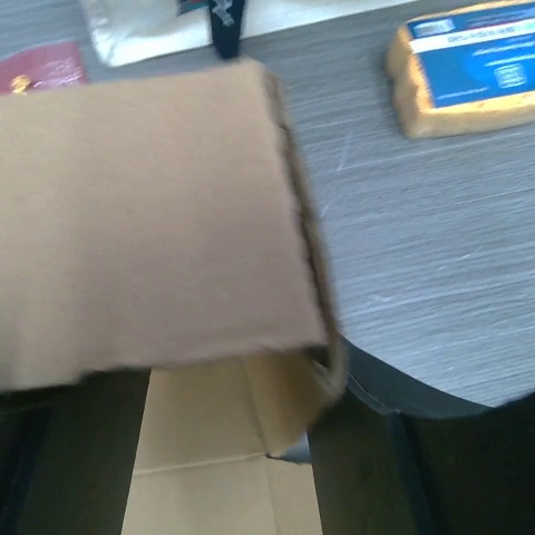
> If the photo were cut along a vertical line running between the small red packet at (42, 67) and the yellow sponge, which piece would hold the small red packet at (42, 67), the right or left one?
Left
> In the camera image, is it false that the small red packet at (42, 67) isn't on the yellow sponge's right?
No
